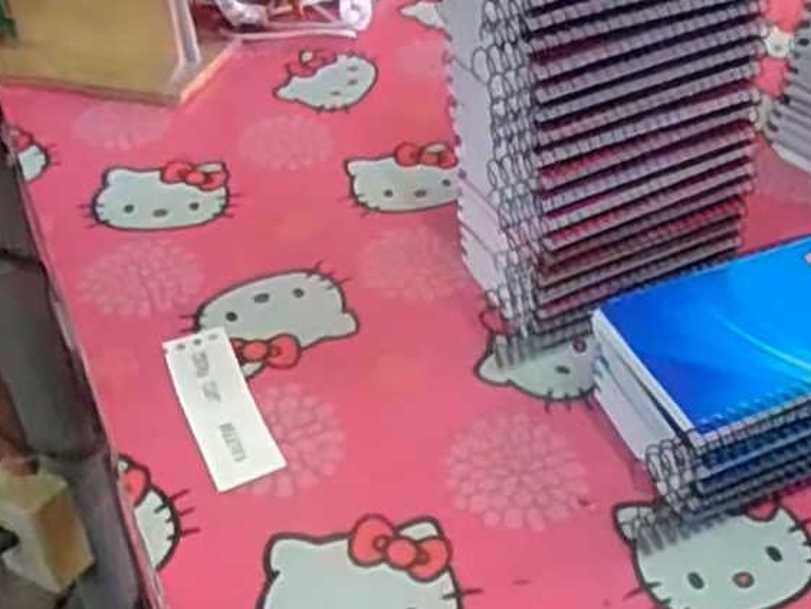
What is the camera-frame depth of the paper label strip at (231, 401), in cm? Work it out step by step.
Opposite edges: (189, 334), (253, 481)
Physical span across the line of sight ≈ 7.9 cm
Span in pixels = √((253 - 189)² + (481 - 334)²) = 160 px
Focal length ≈ 1010 px
Depth = focal length × physical span / span in pixels = 1010 × 7.9 / 160 = 49.9 cm
